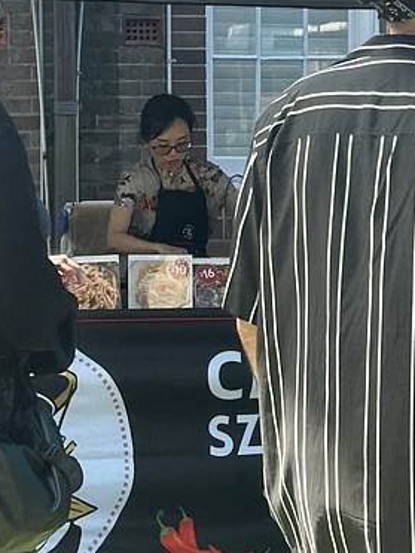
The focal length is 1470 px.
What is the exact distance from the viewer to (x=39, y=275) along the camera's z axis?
239cm

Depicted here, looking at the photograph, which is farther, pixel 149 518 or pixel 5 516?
pixel 149 518

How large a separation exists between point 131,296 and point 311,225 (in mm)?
2867

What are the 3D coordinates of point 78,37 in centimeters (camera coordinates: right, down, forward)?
(-71, -131, 808)

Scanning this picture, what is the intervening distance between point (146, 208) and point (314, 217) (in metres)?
4.68

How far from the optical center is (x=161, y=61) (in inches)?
330

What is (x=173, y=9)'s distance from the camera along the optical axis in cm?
833

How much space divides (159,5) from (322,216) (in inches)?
243

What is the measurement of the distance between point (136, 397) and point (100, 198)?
11.2 ft

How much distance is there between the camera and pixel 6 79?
26.8 feet

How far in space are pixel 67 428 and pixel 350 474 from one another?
285 cm

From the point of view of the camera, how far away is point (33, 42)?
8154mm

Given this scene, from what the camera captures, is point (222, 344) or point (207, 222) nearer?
point (222, 344)

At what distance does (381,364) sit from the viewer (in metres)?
2.19

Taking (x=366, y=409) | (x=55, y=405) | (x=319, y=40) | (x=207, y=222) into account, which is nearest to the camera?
(x=366, y=409)

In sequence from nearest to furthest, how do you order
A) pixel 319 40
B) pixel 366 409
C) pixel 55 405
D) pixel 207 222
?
pixel 366 409 < pixel 55 405 < pixel 207 222 < pixel 319 40

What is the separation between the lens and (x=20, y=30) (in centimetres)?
815

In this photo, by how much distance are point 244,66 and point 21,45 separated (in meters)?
1.36

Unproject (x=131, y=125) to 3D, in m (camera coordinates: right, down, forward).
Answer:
(-0.43, -0.86, 8.34)

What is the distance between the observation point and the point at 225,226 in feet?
23.7

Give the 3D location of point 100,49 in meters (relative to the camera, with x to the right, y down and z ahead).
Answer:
(-0.60, -1.28, 8.27)

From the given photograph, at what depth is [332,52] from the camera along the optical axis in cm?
890
